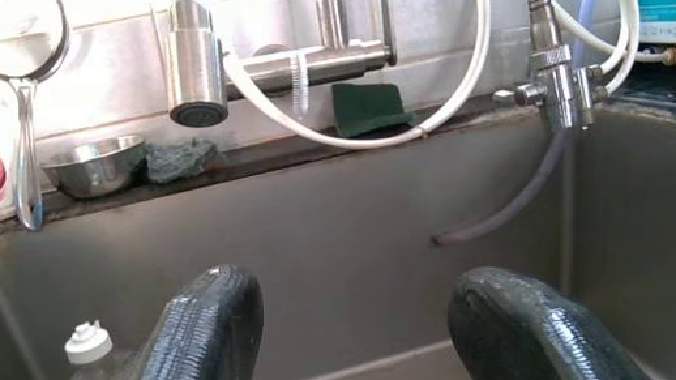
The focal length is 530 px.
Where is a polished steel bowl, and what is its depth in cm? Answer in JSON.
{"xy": [94, 169], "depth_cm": 40.9}
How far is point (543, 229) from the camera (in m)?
0.510
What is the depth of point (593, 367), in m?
0.064
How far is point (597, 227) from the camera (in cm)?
47.3
